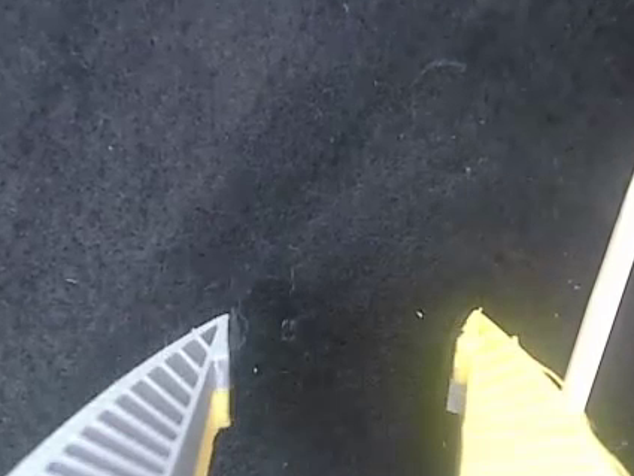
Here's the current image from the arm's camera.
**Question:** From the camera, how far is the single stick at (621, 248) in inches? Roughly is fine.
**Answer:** 6 in

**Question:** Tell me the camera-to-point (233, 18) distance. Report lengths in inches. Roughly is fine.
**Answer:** 5 in

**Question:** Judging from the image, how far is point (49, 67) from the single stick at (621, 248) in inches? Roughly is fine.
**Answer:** 5 in

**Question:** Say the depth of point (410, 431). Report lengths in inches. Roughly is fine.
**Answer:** 6 in

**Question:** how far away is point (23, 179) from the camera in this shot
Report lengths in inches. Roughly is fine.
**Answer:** 5 in

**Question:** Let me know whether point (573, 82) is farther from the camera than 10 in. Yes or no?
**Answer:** no

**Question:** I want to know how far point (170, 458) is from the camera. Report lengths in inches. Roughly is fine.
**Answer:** 3 in

